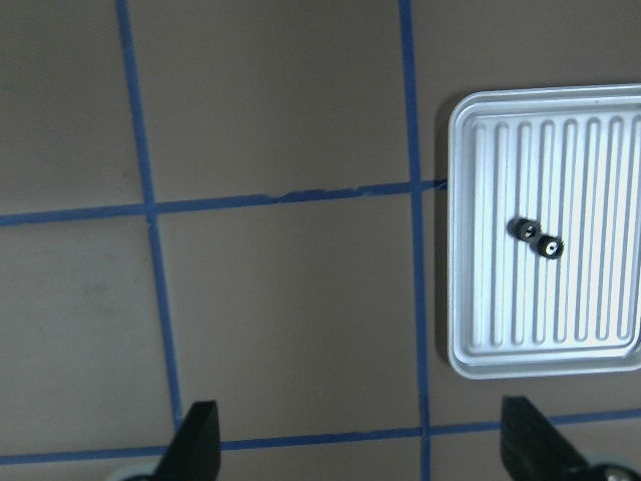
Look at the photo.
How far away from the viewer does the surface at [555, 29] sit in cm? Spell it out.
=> Thirty-nine centimetres.
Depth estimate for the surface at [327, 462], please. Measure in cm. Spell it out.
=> Forty-seven centimetres.
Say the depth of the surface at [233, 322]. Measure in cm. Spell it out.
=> Forty-four centimetres.
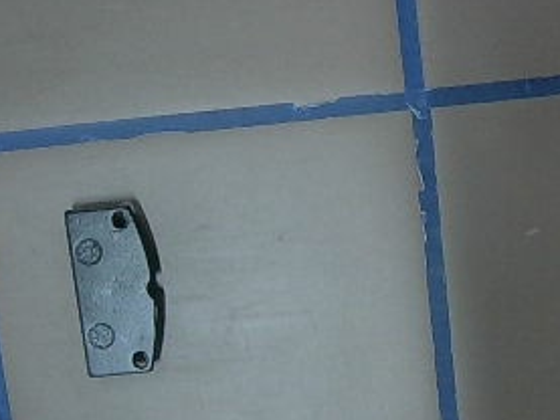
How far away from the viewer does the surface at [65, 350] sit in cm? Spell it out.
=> Fifty-one centimetres.
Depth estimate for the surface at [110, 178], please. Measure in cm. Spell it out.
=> Fifty centimetres.
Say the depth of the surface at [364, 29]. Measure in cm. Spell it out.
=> Forty-seven centimetres.
